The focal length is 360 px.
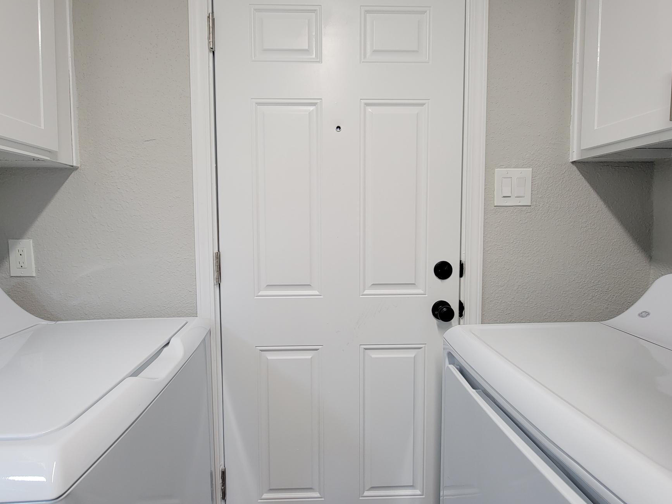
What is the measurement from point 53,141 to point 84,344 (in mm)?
626

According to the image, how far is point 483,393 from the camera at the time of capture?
2.95ft

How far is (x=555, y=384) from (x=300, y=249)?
0.80 meters

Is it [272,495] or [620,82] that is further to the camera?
[272,495]

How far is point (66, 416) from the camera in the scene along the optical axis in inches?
22.1

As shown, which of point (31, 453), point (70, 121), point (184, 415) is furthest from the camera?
point (70, 121)

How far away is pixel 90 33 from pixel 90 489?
4.28 ft

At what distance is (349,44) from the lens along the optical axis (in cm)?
118

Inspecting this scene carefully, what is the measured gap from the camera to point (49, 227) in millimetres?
1193

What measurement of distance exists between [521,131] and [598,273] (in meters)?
0.58

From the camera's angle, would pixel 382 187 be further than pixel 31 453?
Yes

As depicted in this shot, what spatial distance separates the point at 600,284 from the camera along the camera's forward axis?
1334 mm

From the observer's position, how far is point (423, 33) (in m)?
1.20

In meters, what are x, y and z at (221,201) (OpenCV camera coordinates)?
(-0.39, -0.17, 1.22)

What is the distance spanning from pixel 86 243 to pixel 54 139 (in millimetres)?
343

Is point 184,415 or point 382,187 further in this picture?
point 382,187

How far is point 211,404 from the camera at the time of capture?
1211mm

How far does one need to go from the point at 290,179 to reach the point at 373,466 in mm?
1050

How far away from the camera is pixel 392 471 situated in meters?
1.31

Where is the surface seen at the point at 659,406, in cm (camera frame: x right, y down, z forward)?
(53, 25, 62)

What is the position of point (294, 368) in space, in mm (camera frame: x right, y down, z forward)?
(-147, 403, 1272)

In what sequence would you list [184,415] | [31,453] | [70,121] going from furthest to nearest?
[70,121], [184,415], [31,453]

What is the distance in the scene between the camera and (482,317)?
1.31m
